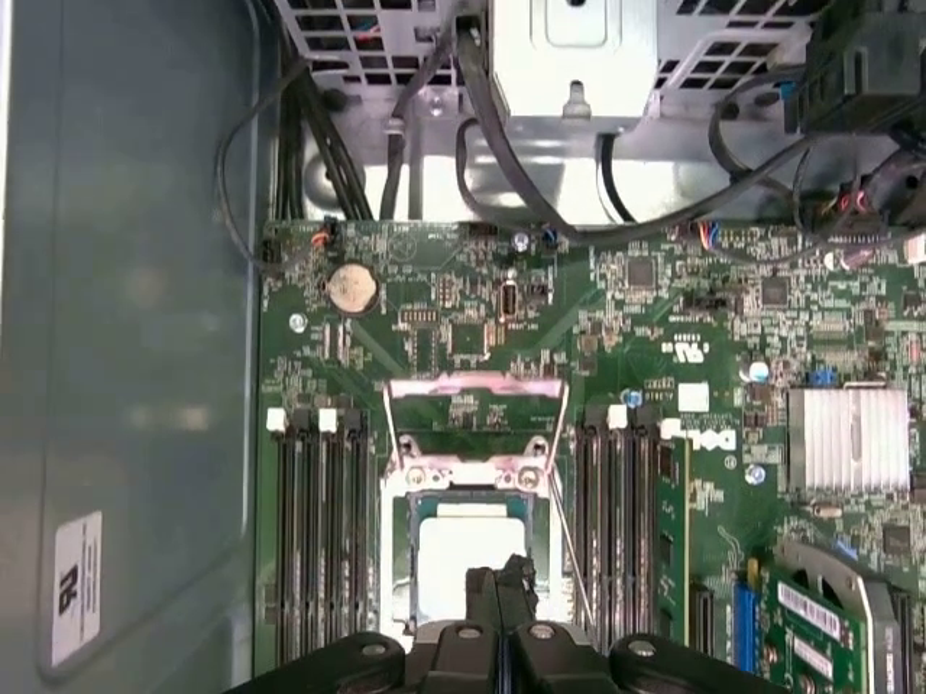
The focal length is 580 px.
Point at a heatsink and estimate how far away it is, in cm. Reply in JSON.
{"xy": [847, 434], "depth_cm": 23.8}
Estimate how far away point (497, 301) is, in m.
0.248
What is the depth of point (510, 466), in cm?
24.1
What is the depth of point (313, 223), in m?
0.249
